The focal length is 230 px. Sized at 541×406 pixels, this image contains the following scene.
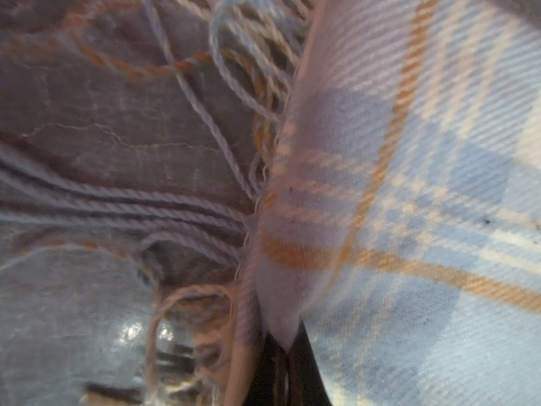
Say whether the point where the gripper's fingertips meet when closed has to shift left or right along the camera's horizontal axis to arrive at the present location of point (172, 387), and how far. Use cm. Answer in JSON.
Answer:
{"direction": "left", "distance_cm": 5.2}

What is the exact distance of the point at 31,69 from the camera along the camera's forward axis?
90mm

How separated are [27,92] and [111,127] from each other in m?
0.029

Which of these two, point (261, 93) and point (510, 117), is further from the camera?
point (261, 93)

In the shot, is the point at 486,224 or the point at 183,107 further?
the point at 183,107

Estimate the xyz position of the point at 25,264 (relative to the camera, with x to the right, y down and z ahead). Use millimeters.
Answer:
(-95, 22, 96)

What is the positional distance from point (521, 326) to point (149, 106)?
159 mm

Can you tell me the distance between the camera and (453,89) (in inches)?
2.23

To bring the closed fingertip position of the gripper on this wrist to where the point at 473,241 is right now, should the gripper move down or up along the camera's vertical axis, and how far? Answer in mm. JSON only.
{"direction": "up", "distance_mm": 39}

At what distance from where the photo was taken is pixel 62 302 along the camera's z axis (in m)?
0.099

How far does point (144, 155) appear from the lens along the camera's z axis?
98 mm

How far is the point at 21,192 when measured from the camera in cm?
9.3

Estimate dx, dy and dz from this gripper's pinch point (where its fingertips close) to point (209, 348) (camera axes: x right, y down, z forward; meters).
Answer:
(-0.035, 0.014, 0.014)

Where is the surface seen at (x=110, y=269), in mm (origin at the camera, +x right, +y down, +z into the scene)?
(-66, 26, 100)

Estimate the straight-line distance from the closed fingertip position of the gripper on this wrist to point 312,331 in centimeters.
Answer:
1.2

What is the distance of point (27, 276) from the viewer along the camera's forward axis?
0.096 m

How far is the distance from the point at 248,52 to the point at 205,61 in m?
0.019

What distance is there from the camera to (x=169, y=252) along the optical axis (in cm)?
10.3

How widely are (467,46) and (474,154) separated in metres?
0.026

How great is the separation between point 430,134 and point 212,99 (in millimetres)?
83

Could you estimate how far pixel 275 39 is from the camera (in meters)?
0.101

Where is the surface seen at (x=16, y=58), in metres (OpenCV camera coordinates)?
(-0.092, -0.049, 0.090)

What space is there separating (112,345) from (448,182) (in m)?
0.141

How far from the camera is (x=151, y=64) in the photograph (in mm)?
95

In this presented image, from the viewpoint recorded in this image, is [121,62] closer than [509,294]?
No
